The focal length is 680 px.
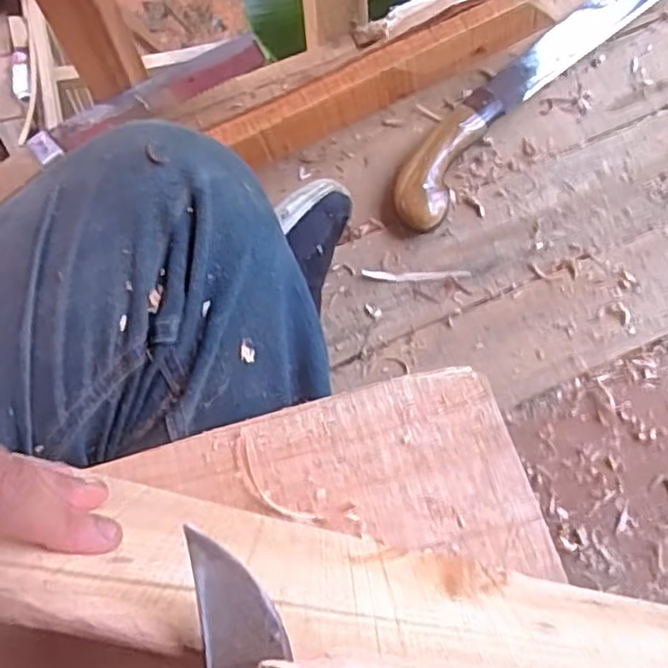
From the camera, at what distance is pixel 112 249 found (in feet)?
1.06

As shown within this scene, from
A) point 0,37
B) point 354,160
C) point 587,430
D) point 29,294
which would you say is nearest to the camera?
point 29,294

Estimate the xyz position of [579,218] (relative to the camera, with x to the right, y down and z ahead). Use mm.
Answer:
(208, -98, 560)

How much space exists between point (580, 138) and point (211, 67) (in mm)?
324

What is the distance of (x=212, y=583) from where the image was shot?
0.18m

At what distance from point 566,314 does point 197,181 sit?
334 mm

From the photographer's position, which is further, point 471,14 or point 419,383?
point 471,14

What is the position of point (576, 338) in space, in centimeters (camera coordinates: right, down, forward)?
(19.2, 0.4, 53.0)

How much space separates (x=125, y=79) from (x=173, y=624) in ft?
1.52

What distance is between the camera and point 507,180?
57.3cm

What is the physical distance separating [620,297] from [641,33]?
26.2 centimetres

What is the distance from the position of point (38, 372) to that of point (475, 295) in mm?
343

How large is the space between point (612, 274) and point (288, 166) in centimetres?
28.9

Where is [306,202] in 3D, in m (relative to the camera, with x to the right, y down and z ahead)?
(-0.019, -0.092, 0.467)

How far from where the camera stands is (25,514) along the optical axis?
0.20 metres

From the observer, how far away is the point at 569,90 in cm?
58.8

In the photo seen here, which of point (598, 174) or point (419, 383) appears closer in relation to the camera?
point (419, 383)

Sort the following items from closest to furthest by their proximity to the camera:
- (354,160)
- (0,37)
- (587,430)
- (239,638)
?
(239,638) < (587,430) < (354,160) < (0,37)

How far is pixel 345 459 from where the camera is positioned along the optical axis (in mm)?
335

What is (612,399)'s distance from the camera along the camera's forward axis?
0.52 meters

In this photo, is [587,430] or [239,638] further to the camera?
[587,430]

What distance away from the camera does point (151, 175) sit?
1.069ft

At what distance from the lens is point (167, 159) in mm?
326
